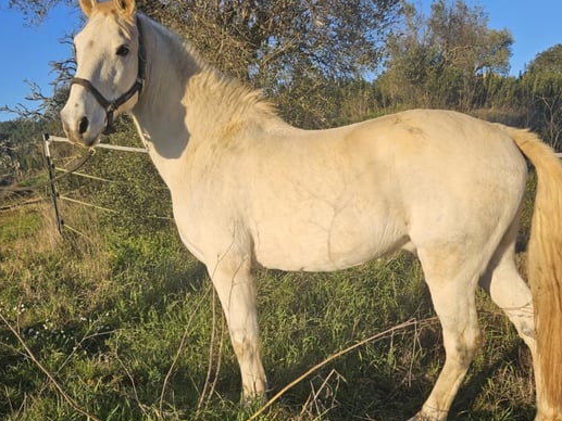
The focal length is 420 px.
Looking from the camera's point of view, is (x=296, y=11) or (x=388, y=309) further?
(x=296, y=11)

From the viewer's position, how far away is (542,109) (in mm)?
10150

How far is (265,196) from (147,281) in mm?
2632

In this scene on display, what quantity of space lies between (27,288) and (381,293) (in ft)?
12.4

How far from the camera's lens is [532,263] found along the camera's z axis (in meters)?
2.47

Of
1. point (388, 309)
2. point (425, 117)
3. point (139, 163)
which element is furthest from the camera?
point (139, 163)

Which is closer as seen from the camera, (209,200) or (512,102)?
(209,200)

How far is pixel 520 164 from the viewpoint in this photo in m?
2.29

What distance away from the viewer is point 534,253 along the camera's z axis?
2463mm

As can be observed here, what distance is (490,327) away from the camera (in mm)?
3436

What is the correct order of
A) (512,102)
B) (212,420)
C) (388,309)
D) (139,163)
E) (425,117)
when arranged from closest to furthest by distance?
(212,420), (425,117), (388,309), (139,163), (512,102)

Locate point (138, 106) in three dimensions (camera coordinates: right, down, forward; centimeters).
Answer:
(-91, -65, 274)

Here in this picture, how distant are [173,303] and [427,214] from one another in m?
2.64

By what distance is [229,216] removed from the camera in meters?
2.52

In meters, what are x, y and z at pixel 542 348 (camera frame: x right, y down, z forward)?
(1.48, 0.79, 2.38)

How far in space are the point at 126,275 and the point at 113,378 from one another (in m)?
2.01

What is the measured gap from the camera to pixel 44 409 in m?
2.12

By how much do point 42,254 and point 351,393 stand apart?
4.81 meters

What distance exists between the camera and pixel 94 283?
4709mm

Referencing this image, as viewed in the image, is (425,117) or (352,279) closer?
(425,117)

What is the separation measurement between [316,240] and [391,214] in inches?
17.2

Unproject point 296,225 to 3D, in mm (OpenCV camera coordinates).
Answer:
(86, 89, 2428)

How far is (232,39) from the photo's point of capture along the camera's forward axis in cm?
536
